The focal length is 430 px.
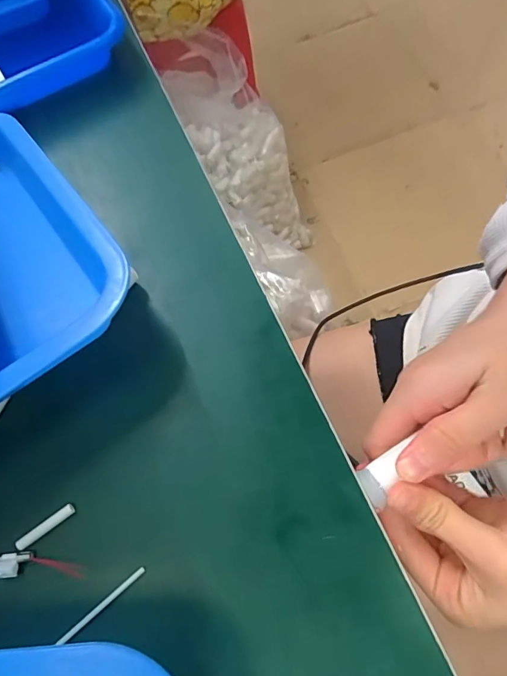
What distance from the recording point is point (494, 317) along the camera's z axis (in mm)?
224

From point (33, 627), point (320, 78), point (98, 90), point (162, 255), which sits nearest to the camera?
point (33, 627)

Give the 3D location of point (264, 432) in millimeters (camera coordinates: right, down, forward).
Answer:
(5, 49, 219)

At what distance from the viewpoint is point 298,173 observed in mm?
1297

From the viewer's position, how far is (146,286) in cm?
25.9

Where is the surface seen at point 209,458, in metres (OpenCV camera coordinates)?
(-0.023, 0.061, 0.213)

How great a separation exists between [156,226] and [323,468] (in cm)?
18.3

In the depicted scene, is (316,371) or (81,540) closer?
(81,540)

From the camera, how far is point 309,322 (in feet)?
2.309

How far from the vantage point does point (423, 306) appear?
1.552 feet

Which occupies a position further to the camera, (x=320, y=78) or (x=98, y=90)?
(x=320, y=78)

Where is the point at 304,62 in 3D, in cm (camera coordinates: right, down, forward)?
(16.1, -91.4, 157.4)

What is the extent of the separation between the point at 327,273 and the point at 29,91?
35.88 inches

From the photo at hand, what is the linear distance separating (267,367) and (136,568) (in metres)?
0.119

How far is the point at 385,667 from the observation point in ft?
0.582

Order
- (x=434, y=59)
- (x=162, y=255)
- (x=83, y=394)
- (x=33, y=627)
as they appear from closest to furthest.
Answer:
1. (x=33, y=627)
2. (x=83, y=394)
3. (x=162, y=255)
4. (x=434, y=59)

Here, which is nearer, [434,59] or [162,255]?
[162,255]

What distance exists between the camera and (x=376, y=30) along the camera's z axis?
1.703 metres

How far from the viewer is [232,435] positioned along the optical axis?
0.715 feet

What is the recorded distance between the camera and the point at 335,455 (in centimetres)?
21.4

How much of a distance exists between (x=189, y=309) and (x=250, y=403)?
2.73 inches

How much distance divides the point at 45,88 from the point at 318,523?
0.346 metres

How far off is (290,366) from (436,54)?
2.046 m
